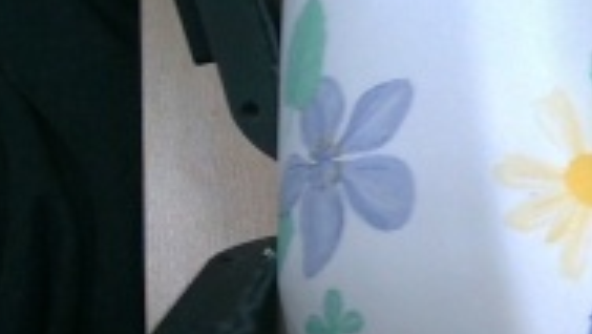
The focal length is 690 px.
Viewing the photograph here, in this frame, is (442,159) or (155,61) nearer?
(442,159)

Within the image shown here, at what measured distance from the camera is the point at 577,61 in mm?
69

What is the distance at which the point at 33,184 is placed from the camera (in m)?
0.276

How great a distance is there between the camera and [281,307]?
81mm

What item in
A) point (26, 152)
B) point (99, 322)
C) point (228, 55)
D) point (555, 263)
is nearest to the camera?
point (555, 263)

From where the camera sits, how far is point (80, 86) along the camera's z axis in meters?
0.297

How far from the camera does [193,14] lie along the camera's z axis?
11.2cm

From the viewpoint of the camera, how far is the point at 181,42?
0.238 meters

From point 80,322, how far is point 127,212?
0.044 m

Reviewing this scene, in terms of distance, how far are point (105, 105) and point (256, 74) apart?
0.196 meters

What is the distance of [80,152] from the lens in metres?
0.286

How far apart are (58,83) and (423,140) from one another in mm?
256

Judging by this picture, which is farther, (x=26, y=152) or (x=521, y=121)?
(x=26, y=152)

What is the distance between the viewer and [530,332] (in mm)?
65

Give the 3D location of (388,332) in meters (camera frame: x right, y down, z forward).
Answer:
(0.010, 0.017, 0.069)

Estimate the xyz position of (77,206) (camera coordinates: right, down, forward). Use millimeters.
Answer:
(-81, 16, 277)

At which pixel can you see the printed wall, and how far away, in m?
(489,307), 0.066 m
